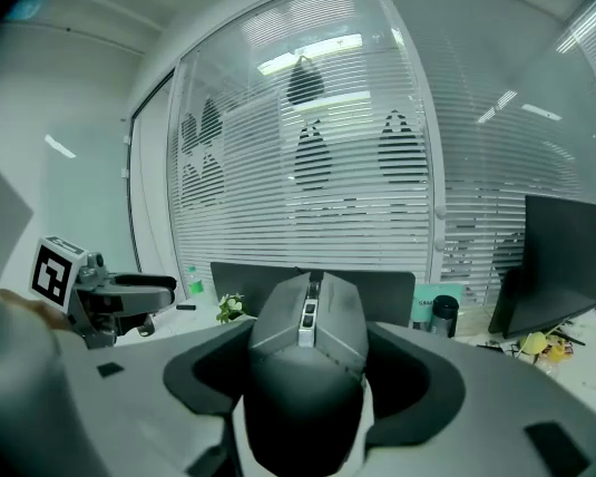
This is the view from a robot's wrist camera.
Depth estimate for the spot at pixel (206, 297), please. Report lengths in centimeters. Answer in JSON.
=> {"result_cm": 74.9}
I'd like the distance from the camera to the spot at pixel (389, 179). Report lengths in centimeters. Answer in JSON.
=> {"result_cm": 44.2}
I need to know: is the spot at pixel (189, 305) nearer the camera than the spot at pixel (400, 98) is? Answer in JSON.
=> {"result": false}
